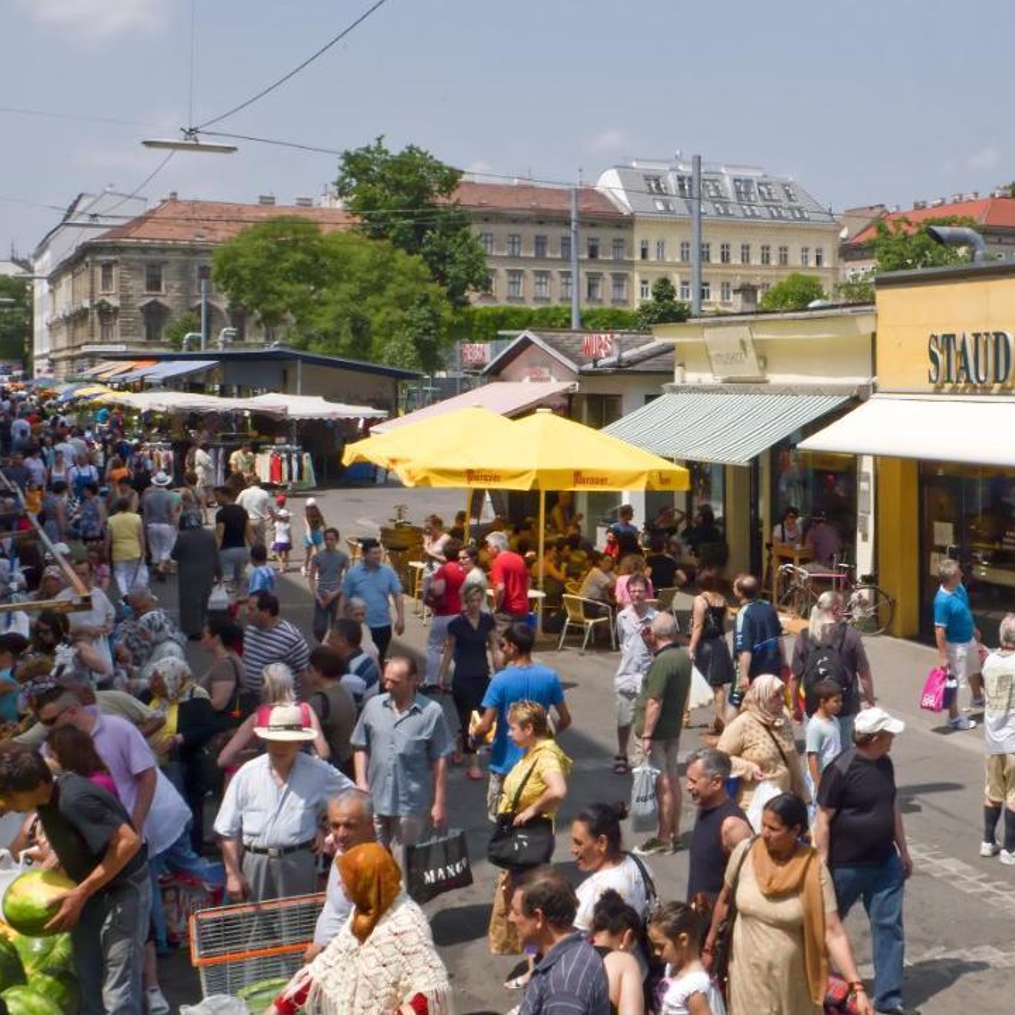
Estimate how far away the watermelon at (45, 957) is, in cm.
684.0
